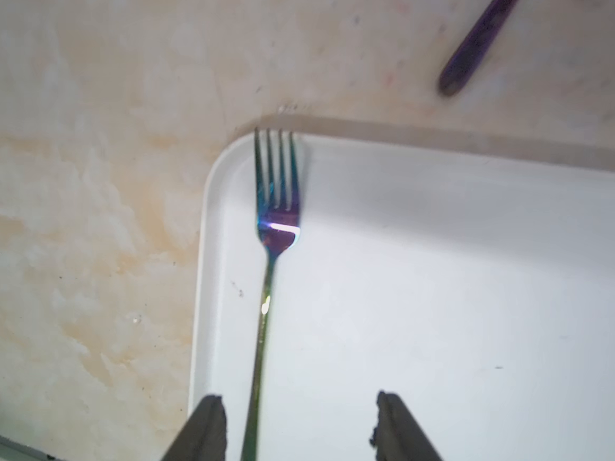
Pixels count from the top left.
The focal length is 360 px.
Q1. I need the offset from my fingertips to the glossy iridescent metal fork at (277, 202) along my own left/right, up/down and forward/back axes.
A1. Approximately 16 mm left, 6 mm up and 88 mm forward.

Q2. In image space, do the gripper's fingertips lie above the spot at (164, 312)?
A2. No.

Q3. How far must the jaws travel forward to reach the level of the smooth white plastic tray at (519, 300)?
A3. About 60 mm along the axis.

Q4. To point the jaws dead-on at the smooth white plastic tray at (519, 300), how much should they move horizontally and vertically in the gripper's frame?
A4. The in-plane displacement from the gripper axis to the smooth white plastic tray at (519, 300) amounts to 94 mm right and 25 mm down.

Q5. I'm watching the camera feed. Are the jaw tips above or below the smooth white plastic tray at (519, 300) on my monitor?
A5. In the frame, the jaw tips are below the smooth white plastic tray at (519, 300).

